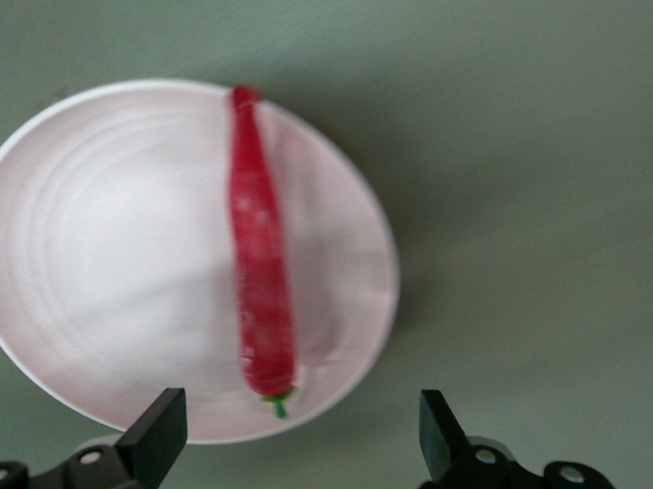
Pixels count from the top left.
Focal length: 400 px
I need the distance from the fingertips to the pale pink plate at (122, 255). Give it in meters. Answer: 0.120 m
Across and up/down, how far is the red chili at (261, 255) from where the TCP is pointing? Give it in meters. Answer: left by 0.020 m, then up by 0.058 m
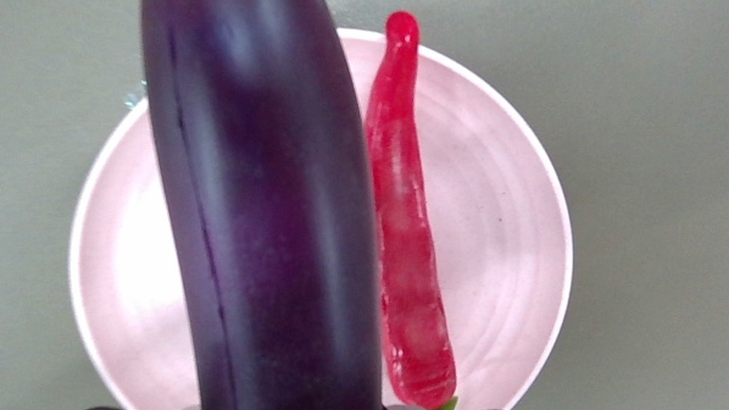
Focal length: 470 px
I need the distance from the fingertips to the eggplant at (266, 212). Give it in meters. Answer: 0.110 m
